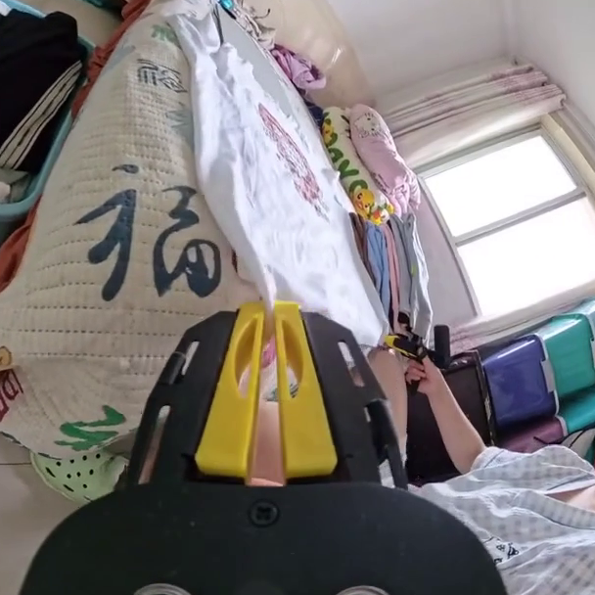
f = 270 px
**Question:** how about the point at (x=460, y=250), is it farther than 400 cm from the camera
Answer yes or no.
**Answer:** No

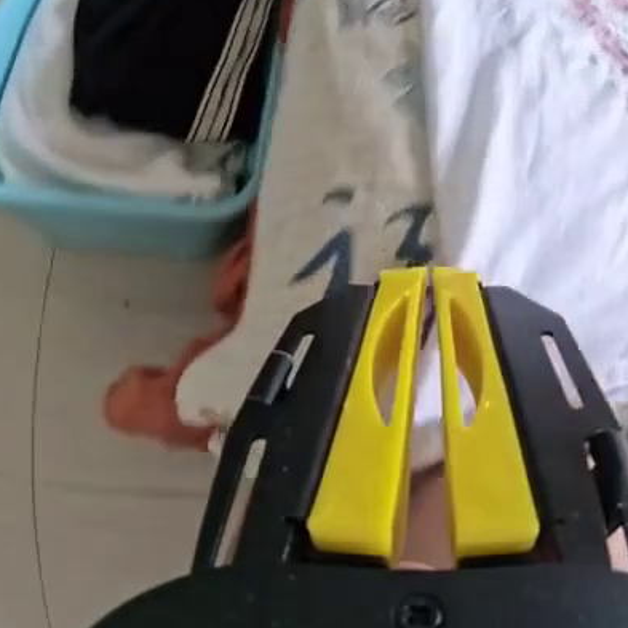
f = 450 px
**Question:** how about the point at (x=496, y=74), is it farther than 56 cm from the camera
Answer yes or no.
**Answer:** No

